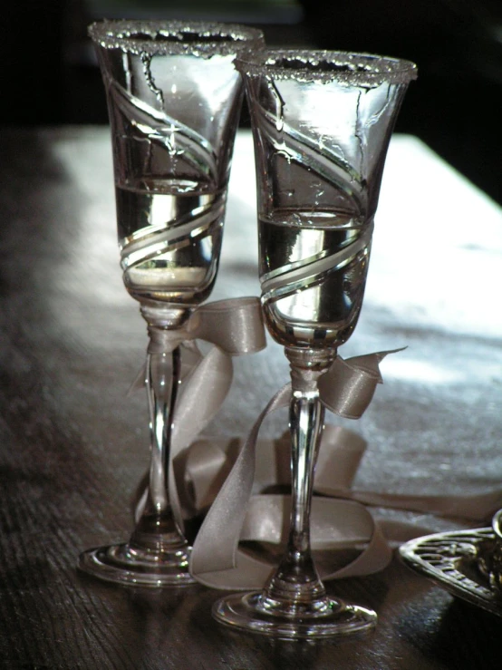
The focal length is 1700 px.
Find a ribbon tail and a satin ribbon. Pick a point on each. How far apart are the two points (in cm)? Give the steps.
Ribbon tail: at (230, 508), depth ≈ 68.6 cm
Satin ribbon: at (203, 372), depth ≈ 73.5 cm
Offset across the image ≈ 5.5 cm
Depth offset = 73.5 - 68.6 = 4.9 cm
Straight-line distance = √(offset across the image² + depth offset²) = √(5.5² + 4.9²) = 7.4 cm
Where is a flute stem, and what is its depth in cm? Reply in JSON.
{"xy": [304, 461], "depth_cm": 65.0}
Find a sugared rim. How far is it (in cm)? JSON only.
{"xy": [326, 67], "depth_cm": 63.8}
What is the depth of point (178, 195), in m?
0.684
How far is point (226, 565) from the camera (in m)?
0.684
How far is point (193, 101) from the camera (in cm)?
67.7
